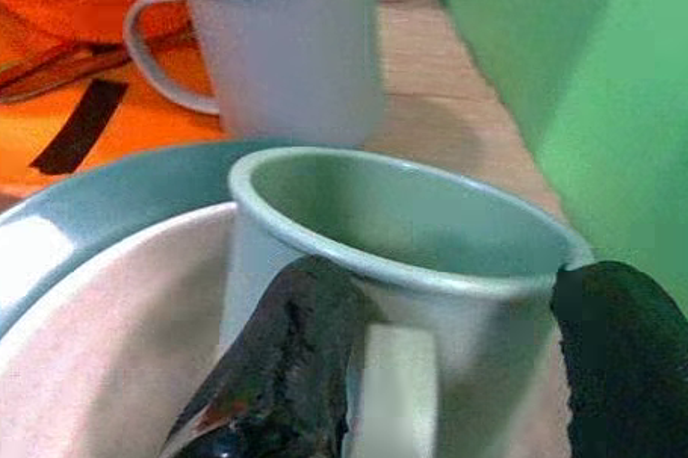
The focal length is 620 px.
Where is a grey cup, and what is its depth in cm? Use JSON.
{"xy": [280, 2], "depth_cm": 21.5}
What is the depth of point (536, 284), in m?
0.111
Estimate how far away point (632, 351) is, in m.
0.074
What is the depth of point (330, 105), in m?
0.252
